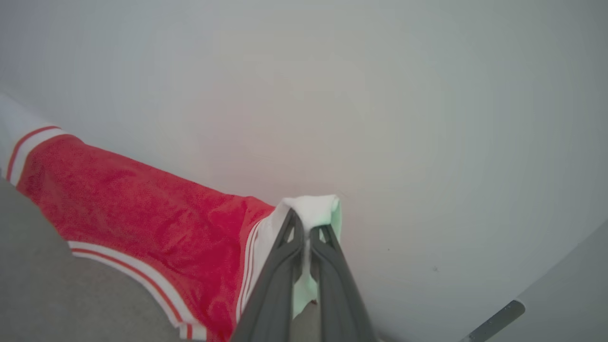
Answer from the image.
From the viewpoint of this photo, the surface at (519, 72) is 18.5 centimeters away.
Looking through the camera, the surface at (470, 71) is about 20.2 centimeters away.
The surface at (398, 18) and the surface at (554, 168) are 20.4 centimeters apart.
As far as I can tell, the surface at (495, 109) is 20.9 centimeters from the camera.
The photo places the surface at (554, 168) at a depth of 21.2 centimeters.
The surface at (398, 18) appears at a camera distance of 20.7 centimeters.
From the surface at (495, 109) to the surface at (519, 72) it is 3.3 centimeters.
